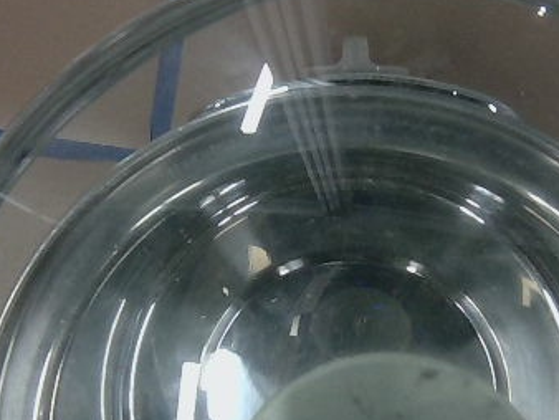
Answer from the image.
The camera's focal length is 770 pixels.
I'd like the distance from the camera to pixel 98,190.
The camera is 19.4 centimetres from pixel 98,190.
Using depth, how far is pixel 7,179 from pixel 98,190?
Looks like 2.1 centimetres.
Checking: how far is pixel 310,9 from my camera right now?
Roughly 20.0 centimetres from the viewpoint.
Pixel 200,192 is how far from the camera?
Somewhere near 20.3 centimetres.
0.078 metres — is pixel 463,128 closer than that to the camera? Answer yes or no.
No.
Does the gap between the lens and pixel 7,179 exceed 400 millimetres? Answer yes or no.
No.
